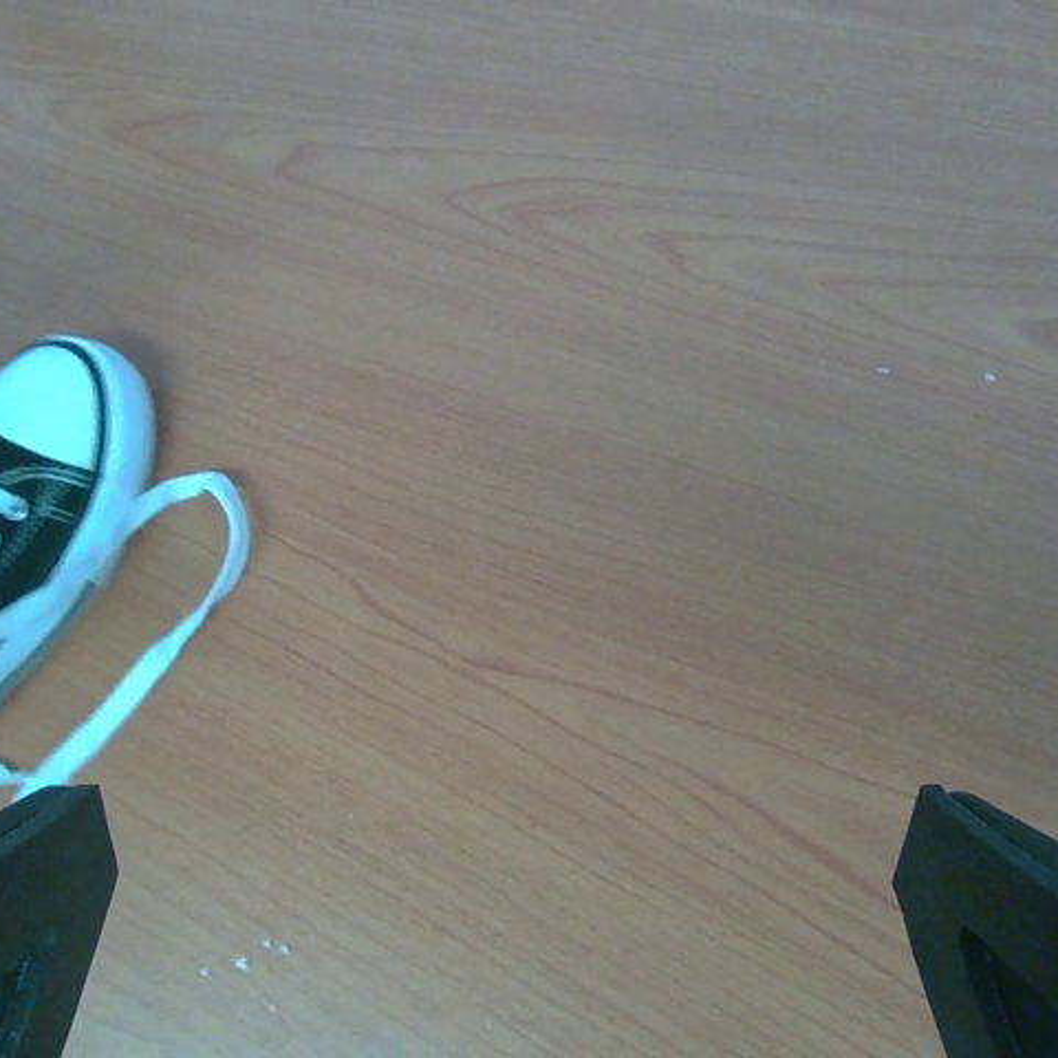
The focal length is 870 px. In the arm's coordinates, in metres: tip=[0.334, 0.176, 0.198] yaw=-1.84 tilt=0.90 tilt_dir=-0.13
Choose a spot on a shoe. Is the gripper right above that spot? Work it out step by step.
Shoe: at (16, 519)
Going straight down, the gripper lands at: (609, 895)
Error right in the image ≈ -0.214 m
Error up in the image ≈ 0.127 m
Image right, in the arm's axes = (cos(yaw), sin(yaw)) = (cos(-1.84), sin(-1.84)) = (-0.266, -0.964)
Image up, in the arm's axes = (-sin(yaw), cos(yaw)) = (0.964, -0.266)
Move = error right × image right + error up × image up = -0.214 × (-0.266, -0.964) + 0.127 × (0.964, -0.266) = (0.179, 0.173) m
New position = tip + move = (0.334, 0.176) + (0.179, 0.173) = (0.513, 0.349) m
Distance to move = √(0.179² + 0.173²) = 0.249 m
Lined up (within 0.02 m)? 0.249 ≥ 0.02, so no
